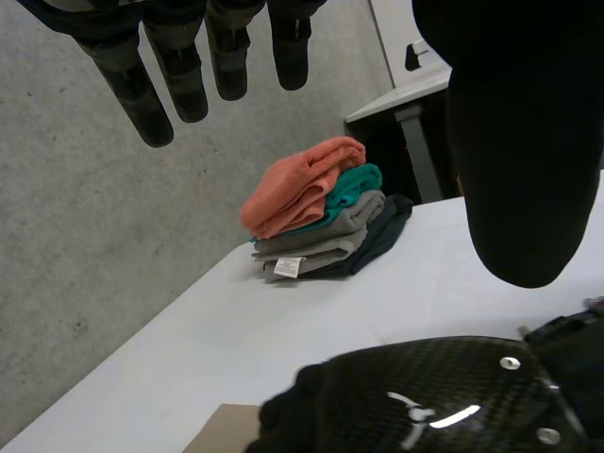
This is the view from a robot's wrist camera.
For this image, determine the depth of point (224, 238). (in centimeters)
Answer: 93.7
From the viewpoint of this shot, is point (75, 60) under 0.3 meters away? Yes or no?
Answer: No
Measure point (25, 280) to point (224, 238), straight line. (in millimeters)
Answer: 443
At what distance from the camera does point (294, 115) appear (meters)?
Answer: 1.343
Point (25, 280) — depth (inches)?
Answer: 22.0
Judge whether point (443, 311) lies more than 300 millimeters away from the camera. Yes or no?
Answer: Yes
